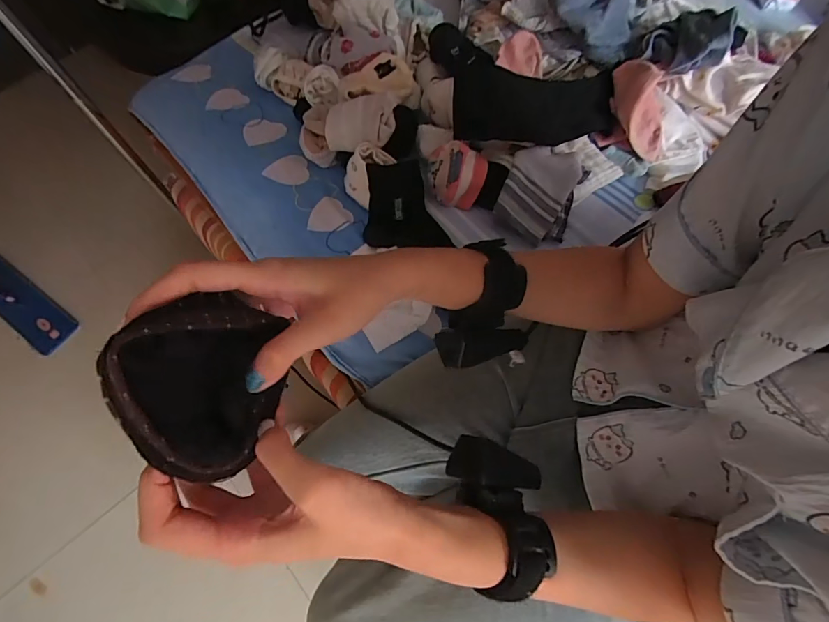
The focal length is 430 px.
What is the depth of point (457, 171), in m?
0.53
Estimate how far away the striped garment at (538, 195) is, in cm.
55.7
